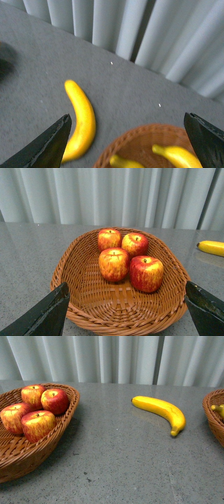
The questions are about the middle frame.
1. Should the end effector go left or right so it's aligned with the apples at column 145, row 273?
right
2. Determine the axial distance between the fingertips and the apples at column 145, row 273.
0.122 meters
